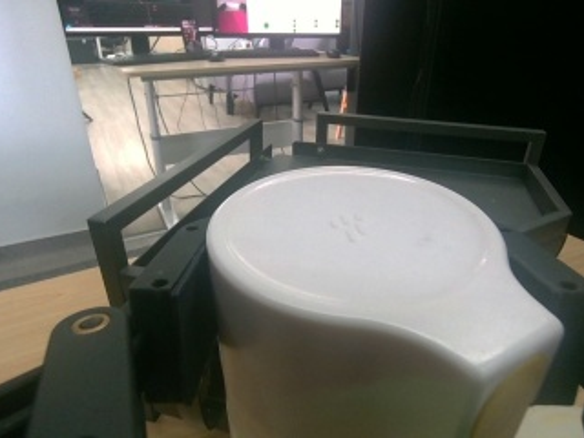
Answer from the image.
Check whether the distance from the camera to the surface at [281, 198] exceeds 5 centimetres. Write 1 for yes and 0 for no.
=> 1
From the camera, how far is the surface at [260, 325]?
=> 6.5 centimetres.
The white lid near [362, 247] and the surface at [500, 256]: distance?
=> 2.6 centimetres.
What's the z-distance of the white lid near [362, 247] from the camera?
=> 7.3 centimetres.
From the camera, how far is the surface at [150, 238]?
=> 184.9 centimetres.
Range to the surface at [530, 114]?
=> 119.8 centimetres.
